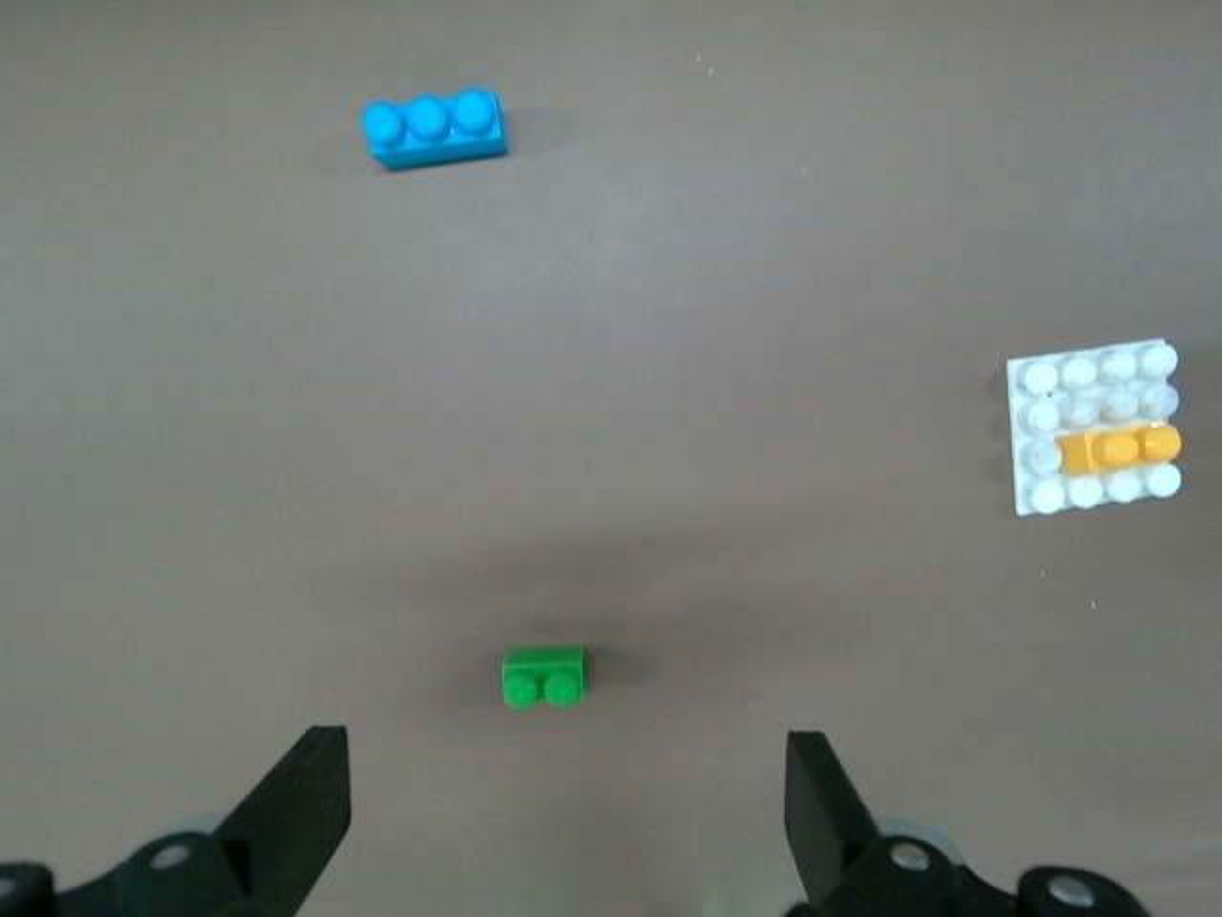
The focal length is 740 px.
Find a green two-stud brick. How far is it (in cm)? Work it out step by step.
Position in the image: (537, 673)
Edge pixels: (502, 678), (584, 675)
Size in the image = √((584 − 502)² + (678 − 675)²) = 82 px
True size ≈ 6.3 cm
Depth = focal length × true size ÷ size in the image = 740 × 6.3 ÷ 82 = 56.9 cm
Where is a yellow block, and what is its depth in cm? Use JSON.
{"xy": [1100, 449], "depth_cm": 55.4}
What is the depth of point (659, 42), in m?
0.548
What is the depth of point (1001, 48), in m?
0.554
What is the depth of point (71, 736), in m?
0.612
